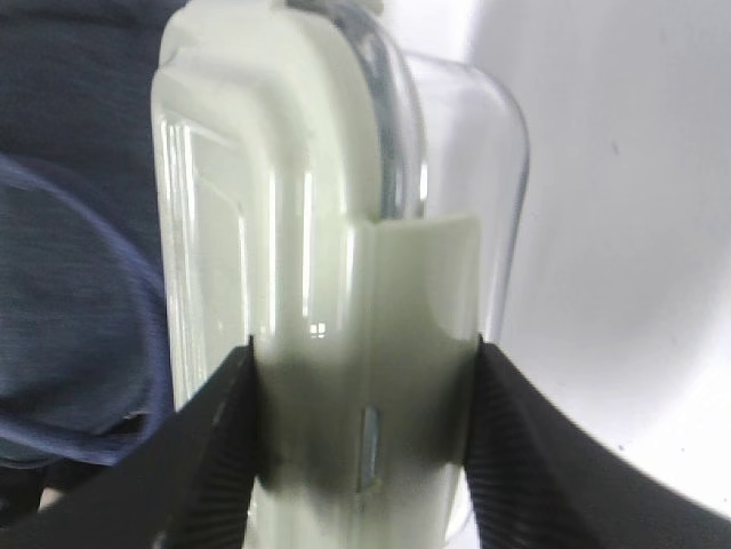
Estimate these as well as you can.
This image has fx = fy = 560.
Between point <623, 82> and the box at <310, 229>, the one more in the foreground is the box at <310, 229>.
